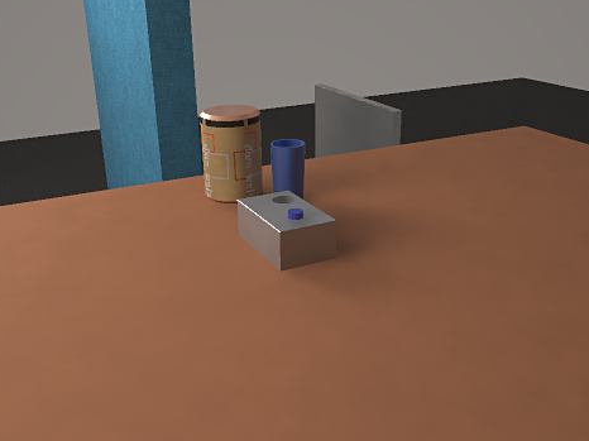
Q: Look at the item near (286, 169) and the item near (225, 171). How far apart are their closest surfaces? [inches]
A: Approximately 0.5 in
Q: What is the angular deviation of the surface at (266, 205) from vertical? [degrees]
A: Approximately 89 degrees
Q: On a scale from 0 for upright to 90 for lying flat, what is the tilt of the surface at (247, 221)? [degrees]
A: Approximately 0 degrees
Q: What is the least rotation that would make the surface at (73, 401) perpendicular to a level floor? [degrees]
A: Approximately 90 degrees
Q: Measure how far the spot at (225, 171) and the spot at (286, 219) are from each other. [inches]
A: Approximately 7.0 in
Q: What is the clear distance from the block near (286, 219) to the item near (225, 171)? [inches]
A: Approximately 3.6 in
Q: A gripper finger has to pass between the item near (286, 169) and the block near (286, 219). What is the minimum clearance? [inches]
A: Approximately 2.8 in
